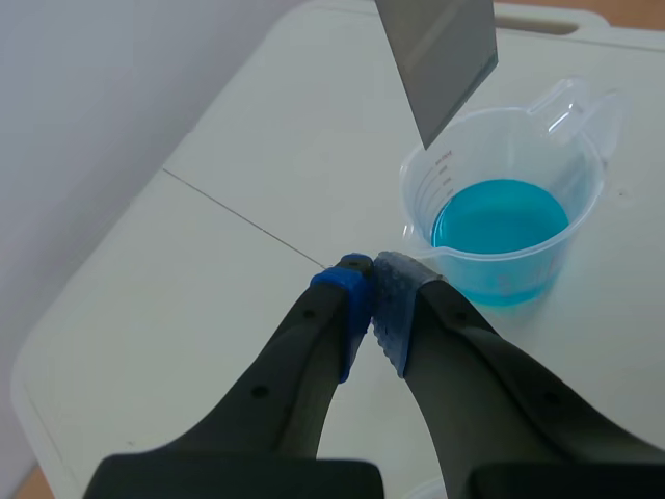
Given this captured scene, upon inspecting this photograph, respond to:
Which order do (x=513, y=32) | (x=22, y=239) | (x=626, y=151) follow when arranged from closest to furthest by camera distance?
(x=626, y=151)
(x=513, y=32)
(x=22, y=239)

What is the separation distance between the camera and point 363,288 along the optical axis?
0.10 metres

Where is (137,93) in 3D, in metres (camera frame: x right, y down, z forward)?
(-0.261, -0.217, 0.533)

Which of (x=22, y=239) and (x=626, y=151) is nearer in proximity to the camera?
(x=626, y=151)

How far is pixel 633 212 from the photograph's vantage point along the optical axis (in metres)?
0.24

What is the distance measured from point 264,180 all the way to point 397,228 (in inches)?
5.73

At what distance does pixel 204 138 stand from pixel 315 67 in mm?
142

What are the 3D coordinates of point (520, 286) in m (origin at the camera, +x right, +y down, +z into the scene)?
(0.099, 0.015, 0.220)

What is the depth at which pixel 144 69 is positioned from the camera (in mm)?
528

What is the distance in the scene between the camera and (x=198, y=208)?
1.318 ft

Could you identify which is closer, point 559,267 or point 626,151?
point 559,267

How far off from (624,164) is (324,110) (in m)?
0.25

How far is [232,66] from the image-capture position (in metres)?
0.61

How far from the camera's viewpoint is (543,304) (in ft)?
0.80

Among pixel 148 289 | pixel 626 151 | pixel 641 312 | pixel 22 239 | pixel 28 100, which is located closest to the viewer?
pixel 641 312

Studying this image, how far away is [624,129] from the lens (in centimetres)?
26.8

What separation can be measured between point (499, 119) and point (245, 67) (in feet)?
1.15

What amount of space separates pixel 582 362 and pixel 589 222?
8.7cm

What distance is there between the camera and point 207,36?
571 mm

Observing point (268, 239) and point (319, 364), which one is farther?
point (268, 239)

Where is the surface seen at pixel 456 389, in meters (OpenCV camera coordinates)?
(0.023, 0.025, 0.077)

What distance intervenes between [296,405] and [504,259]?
0.15m

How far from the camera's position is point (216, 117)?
45.2 cm
